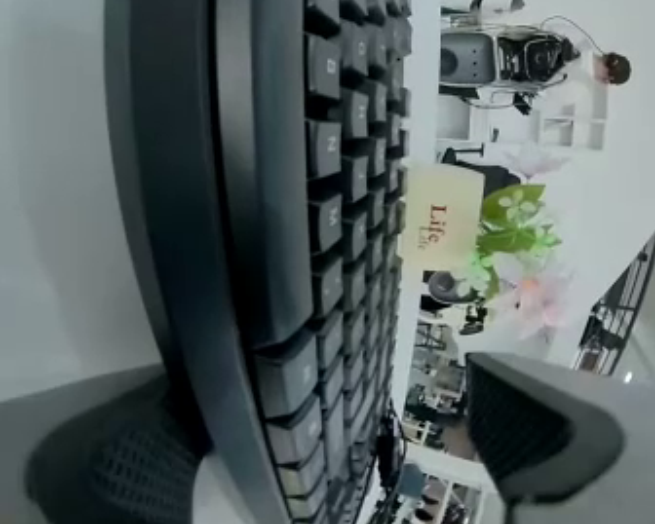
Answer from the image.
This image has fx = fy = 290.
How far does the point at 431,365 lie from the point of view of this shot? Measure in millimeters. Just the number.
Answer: 5359
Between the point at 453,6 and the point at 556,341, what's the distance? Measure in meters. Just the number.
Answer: 4.597
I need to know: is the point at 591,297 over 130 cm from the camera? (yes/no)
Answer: Yes
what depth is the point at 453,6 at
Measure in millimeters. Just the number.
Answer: 1842
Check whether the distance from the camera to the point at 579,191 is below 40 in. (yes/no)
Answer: No
